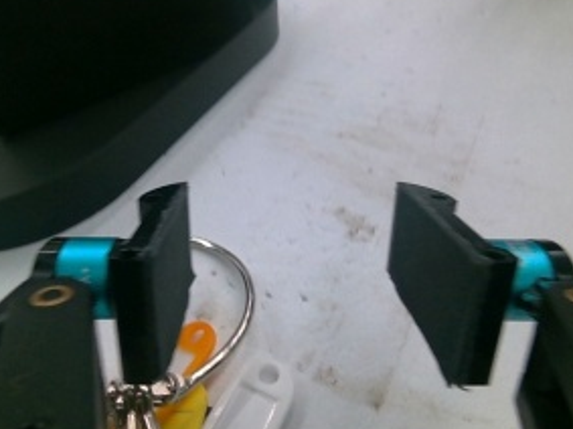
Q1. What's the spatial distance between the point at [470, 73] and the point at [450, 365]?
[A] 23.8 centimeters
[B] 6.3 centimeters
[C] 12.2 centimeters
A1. [A] 23.8 centimeters

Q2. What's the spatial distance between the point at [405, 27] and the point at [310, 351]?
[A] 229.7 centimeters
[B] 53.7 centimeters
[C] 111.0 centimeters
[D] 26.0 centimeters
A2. [D] 26.0 centimeters

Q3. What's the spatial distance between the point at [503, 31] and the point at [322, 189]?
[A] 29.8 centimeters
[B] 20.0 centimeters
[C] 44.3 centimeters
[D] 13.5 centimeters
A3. [B] 20.0 centimeters

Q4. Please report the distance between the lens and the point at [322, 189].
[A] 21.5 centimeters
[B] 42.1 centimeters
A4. [A] 21.5 centimeters

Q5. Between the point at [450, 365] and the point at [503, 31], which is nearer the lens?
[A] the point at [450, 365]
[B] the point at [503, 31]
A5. [A] the point at [450, 365]

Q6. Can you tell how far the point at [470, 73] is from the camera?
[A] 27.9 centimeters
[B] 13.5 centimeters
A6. [A] 27.9 centimeters

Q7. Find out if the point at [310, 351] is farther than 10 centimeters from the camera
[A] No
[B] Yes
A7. [B] Yes

